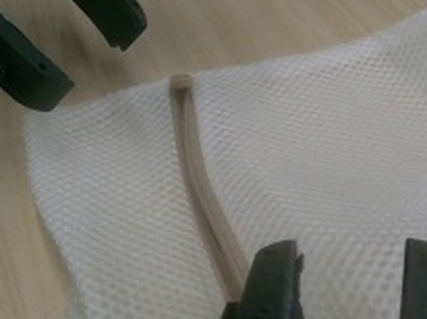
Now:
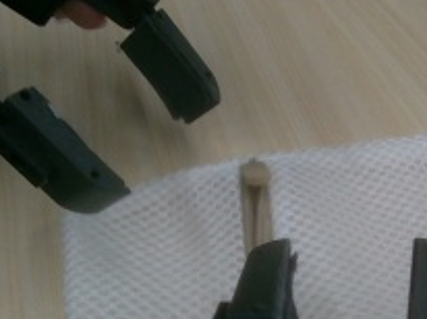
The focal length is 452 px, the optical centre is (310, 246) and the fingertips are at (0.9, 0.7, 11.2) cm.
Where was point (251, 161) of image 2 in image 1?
[178, 75]
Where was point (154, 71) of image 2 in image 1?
[88, 2]
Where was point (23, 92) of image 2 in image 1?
out of view
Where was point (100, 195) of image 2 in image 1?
[49, 88]
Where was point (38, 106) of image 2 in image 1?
out of view
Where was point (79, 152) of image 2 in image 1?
[28, 48]
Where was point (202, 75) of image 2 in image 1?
[129, 4]
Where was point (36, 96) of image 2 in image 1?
out of view
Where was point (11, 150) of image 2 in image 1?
out of view
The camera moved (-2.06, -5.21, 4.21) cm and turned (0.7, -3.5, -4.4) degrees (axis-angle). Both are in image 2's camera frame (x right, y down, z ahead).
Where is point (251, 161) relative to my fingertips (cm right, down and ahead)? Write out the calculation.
Match in image 1: (178, 75)
Lens distortion: small
Corrected for the turn = (178, 75) rotated by (-0.7, 3.5, 4.4) degrees = (221, 75)
Disparity in y = 75 - 161 = -86 px
Pixels from centre = 75 - 246 = -171 px
Depth = (focal length · move down - pixels from centre · move ahead) / disparity = (452 · (-5.21) - (-171) · 4.21) / (-86) = (-2354.92 - (-719.91)) / (-86) = -1635.01 / (-86) = 19.0 cm
Right of the camera = (x - centre x) · depth / focal length = (251 - 310) · 19.0 / 452 = -2.5 cm
Down from the camera = (y - centre y) · depth / focal length = (161 - 246) · 19.0 / 452 = -3.6 cm
From the fingertips = (right, down, depth) - fingertips = (-2.5, -3.6, 19.0) - (0.9, 0.7, 11.2) = (-3.4, -4.3, 7.8) cm
Between the fingers? no
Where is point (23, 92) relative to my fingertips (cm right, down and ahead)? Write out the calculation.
Match in image 1: out of view, so can't triangulate
Estimated depth ≈ 12.1 cm
Right of the camera = (x - centre x) · depth / focal length = (23 - 310) · 12.1 / 452 = -7.7 cm
Down from the camera = (y - centre y) · depth / focal length = (92 - 246) · 12.1 / 452 = -4.1 cm
From the fingertips = (right, down, depth) - fingertips = (-7.7, -4.1, 12.1) - (0.9, 0.7, 11.2) = (-8.6, -4.8, 0.9) cm
Between the fingers? no
